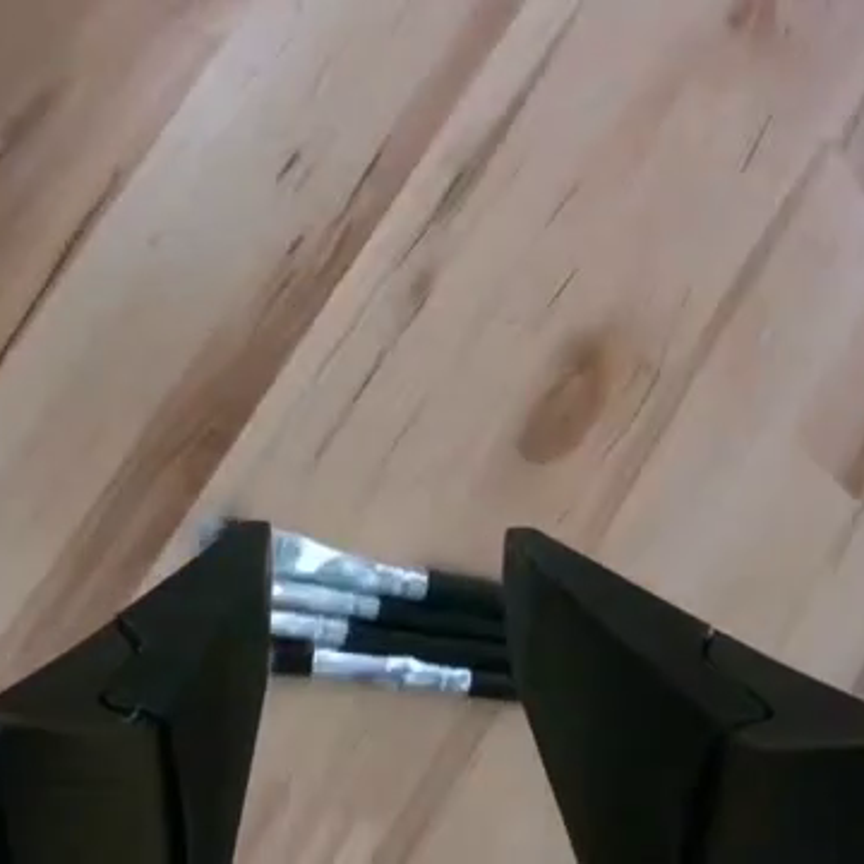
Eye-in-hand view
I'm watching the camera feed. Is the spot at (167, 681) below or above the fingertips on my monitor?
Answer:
below
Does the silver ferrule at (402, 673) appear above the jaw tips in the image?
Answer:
no
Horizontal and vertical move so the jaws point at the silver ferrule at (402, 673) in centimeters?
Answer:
0.8cm to the right, 5.4cm down
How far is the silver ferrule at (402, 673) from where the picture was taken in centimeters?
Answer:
17.5cm
